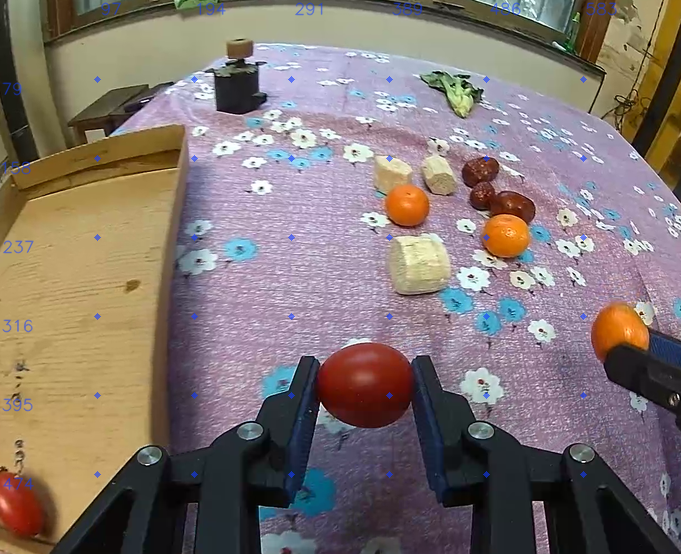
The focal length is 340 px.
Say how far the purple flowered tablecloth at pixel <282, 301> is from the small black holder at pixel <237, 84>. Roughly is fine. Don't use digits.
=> twenty-nine centimetres
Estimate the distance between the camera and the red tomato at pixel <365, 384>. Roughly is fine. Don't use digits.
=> ten centimetres
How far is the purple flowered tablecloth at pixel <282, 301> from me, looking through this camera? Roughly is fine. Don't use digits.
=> twenty centimetres
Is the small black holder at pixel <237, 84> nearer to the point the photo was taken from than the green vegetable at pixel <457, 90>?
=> yep
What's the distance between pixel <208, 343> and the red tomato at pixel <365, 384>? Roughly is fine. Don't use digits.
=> eleven centimetres
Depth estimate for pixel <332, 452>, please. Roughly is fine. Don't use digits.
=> fourteen centimetres
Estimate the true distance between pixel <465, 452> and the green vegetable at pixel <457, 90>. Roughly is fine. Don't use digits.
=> fifty-two centimetres
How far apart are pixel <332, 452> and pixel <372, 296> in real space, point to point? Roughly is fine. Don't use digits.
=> ten centimetres
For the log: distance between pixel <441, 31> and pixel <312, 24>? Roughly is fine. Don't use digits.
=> fifty centimetres
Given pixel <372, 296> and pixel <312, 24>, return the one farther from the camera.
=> pixel <312, 24>
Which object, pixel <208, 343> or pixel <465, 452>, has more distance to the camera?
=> pixel <208, 343>
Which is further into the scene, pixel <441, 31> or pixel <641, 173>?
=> pixel <441, 31>
